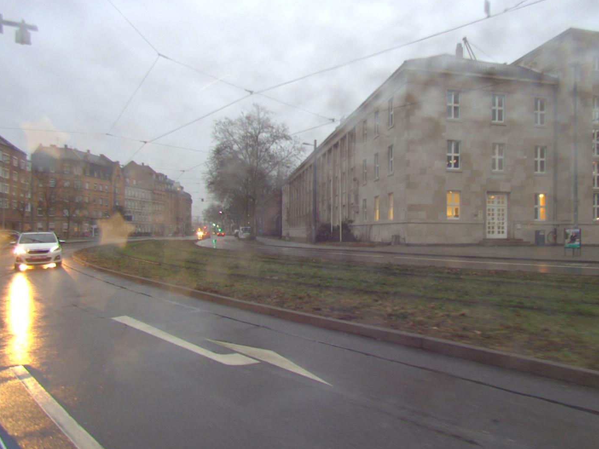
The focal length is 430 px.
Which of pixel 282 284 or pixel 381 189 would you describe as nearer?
pixel 282 284

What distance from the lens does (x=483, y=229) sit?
2959 centimetres

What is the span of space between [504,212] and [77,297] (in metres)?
28.6

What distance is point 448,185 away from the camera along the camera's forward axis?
29264 millimetres

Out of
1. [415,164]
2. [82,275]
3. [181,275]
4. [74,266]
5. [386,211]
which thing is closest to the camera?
[181,275]

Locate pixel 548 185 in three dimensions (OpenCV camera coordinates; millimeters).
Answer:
(18721, -2881, 30556)

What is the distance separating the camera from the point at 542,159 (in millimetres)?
30704

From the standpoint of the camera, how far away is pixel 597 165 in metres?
29.9

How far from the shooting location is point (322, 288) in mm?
9869

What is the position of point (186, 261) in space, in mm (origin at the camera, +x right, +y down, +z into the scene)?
(-5184, 1674, 20179)

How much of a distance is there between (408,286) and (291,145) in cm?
4864

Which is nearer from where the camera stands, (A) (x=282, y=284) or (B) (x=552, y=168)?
(A) (x=282, y=284)

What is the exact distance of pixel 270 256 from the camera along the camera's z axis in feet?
74.9

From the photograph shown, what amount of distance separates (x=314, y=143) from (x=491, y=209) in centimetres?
1548

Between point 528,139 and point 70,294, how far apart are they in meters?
31.0

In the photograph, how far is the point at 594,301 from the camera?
7.72 meters

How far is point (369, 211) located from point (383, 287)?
27.0 metres

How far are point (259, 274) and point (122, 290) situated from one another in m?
4.09

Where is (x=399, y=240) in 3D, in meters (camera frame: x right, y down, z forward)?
(7.14, 1.15, 29.76)

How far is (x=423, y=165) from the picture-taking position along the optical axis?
28973mm

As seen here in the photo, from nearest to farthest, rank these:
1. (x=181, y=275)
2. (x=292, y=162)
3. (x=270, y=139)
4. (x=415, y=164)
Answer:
(x=181, y=275)
(x=415, y=164)
(x=270, y=139)
(x=292, y=162)

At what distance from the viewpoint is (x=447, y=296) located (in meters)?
8.45

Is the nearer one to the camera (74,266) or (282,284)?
(282,284)
